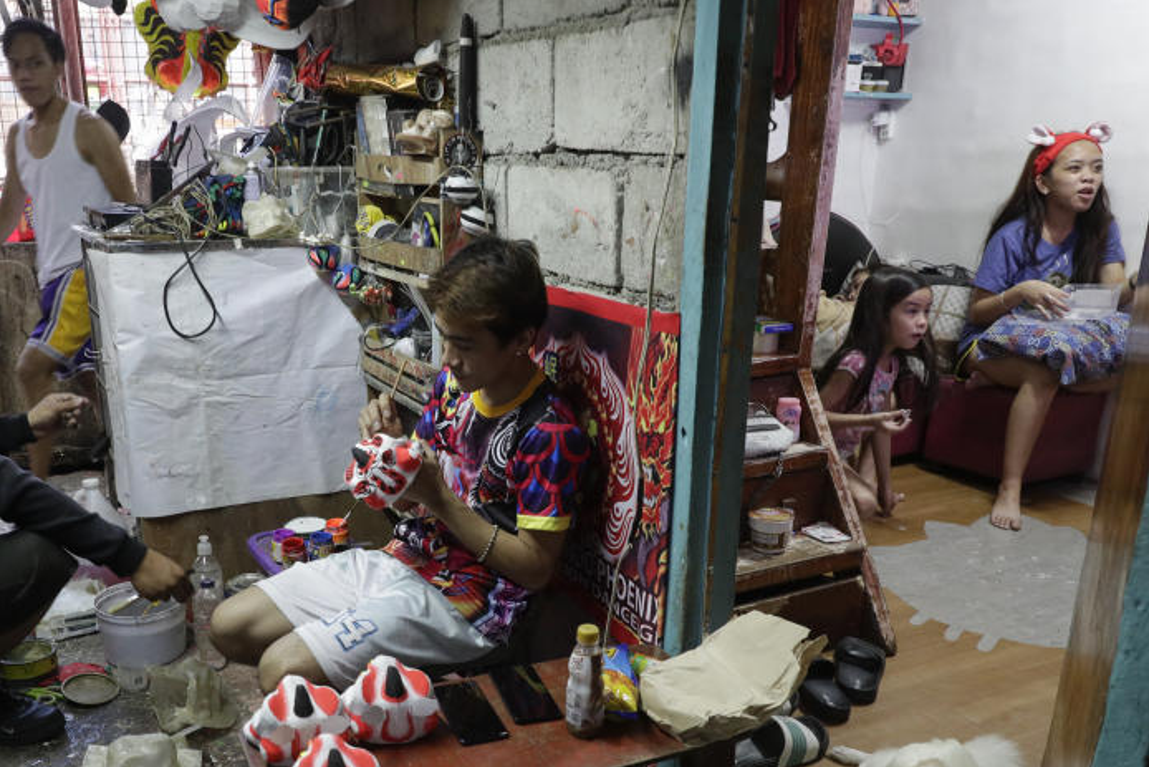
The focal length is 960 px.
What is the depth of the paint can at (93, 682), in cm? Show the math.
Edge pixels: (60, 686), (119, 686)
Real span across the line of sight ≈ 18.9 cm
Span in the image = 119 − 60 = 59 px
Distance = focal length × real span / span in the image = 960 × 18.9 / 59 = 307.5 cm
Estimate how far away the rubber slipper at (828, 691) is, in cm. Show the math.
Edge pixels: (825, 658), (826, 724)
Real span across the line of sight ≈ 19.6 cm
Span in the image = √((826 − 825)² + (724 − 658)²) = 66 px
Distance = focal length × real span / span in the image = 960 × 19.6 / 66 = 285.1 cm
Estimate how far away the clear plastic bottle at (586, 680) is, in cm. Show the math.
Edge pixels: (584, 623), (583, 737)
Real span across the line of sight ≈ 22.4 cm
Span in the image = √((584 − 583)² + (737 − 623)²) = 114 px
Distance = focal length × real span / span in the image = 960 × 22.4 / 114 = 188.6 cm
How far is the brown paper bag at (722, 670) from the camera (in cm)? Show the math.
Edge pixels: (656, 725), (825, 637)
Real span across the line of sight ≈ 37.5 cm
Span in the image = √((825 − 656)² + (725 − 637)²) = 191 px
Distance = focal length × real span / span in the image = 960 × 37.5 / 191 = 188.5 cm
